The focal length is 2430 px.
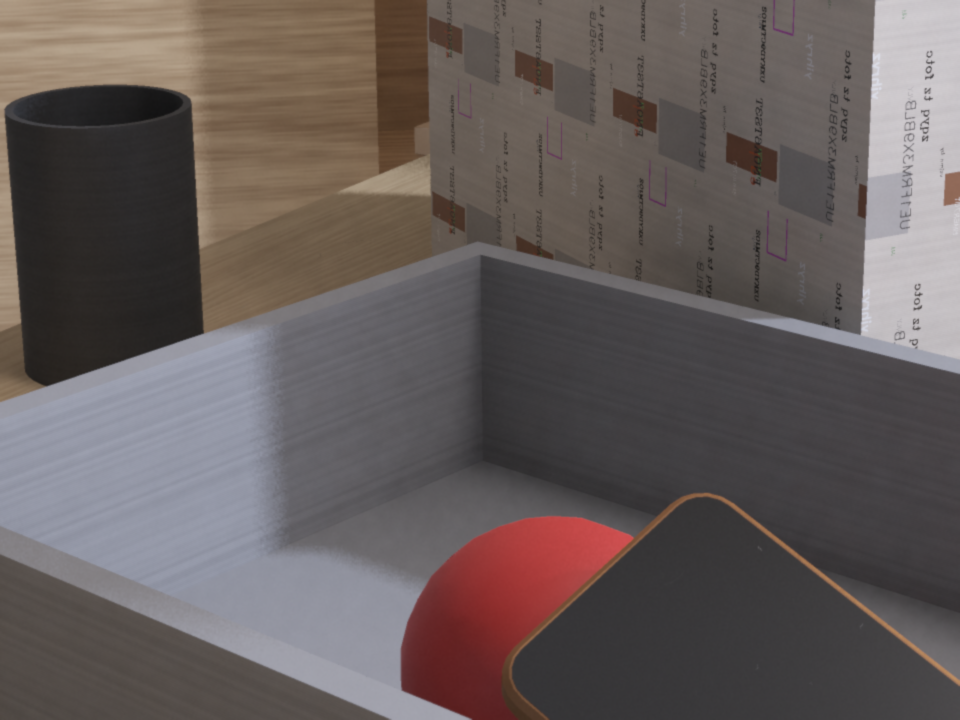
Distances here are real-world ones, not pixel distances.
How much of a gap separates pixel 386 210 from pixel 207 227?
1259 millimetres

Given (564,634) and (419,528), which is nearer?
(564,634)

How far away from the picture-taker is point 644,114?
81.6 centimetres

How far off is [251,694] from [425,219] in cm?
59.4

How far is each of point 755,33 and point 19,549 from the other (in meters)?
0.301

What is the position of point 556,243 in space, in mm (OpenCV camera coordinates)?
(28, -43, 888)

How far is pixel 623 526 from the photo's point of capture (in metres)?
0.758

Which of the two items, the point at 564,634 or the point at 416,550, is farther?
the point at 416,550

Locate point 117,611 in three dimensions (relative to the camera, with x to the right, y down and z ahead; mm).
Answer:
(-81, 56, 542)

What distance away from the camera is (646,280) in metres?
0.834

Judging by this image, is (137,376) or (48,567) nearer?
(48,567)

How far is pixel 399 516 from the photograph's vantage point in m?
0.768

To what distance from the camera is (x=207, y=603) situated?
709 millimetres

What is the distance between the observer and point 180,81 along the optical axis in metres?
2.297

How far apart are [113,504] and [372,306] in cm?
11.2

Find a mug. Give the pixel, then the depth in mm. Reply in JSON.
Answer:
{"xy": [103, 225], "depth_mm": 865}

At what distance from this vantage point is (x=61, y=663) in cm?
56.2

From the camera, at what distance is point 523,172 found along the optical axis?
2.958 feet
